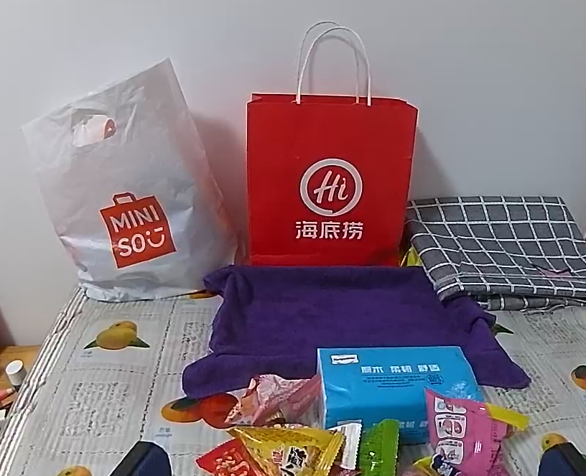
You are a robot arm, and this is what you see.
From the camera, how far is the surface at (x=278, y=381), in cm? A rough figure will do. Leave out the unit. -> 39
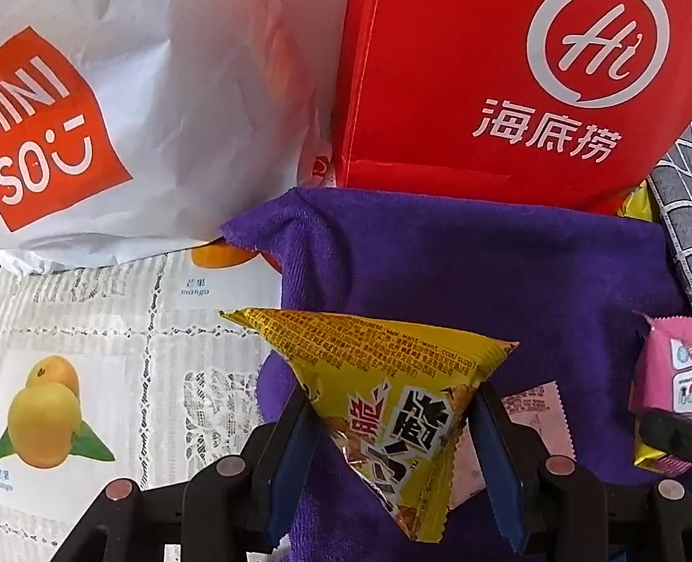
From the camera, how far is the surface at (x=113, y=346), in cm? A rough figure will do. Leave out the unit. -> 19
